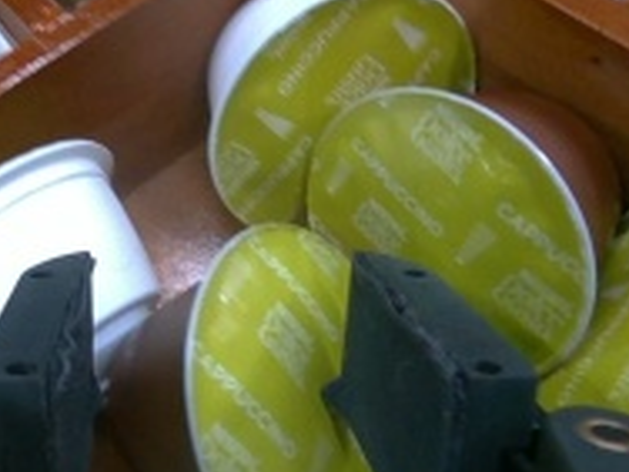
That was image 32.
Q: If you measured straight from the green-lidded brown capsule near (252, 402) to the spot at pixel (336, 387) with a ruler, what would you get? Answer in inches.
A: 0.4
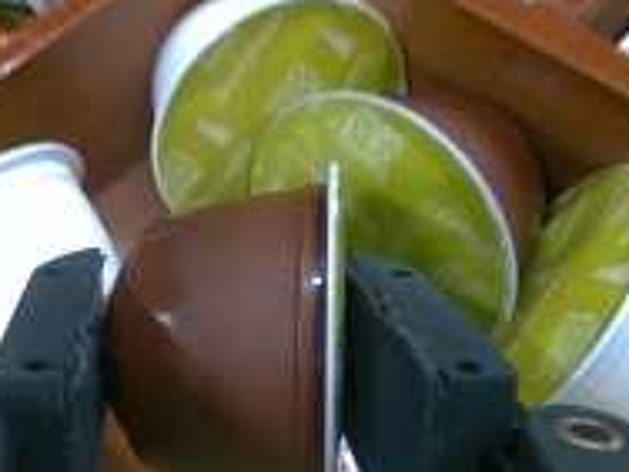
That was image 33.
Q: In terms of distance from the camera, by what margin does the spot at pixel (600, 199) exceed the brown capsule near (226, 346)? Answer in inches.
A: 1.7
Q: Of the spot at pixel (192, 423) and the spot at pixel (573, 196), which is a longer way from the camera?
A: spot at pixel (573, 196)
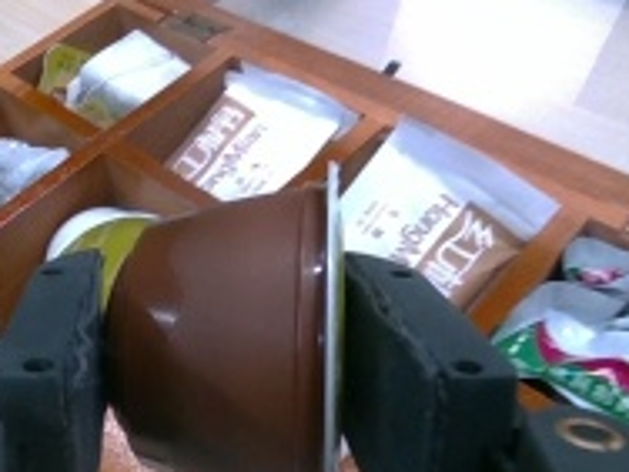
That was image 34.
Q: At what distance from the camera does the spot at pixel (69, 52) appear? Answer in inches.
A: 10.9
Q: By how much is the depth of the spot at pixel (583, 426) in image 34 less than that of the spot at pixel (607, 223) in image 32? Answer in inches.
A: 2.0
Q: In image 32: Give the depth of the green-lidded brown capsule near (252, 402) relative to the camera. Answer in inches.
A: 3.8
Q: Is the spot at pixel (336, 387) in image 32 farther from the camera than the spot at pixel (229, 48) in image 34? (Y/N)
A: N
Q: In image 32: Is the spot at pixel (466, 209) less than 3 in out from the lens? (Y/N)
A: N
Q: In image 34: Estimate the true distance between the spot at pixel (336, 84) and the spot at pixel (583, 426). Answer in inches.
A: 7.5
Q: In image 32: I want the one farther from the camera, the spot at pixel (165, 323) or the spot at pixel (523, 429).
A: spot at pixel (165, 323)
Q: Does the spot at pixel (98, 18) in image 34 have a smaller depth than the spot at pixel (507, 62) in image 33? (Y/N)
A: N
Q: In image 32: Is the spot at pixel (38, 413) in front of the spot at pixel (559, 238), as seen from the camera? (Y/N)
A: Y
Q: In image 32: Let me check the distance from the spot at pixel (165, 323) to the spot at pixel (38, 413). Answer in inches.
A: 1.2
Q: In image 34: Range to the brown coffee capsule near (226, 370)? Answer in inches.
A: 3.4
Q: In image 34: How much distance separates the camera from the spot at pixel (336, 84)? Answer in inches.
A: 9.9
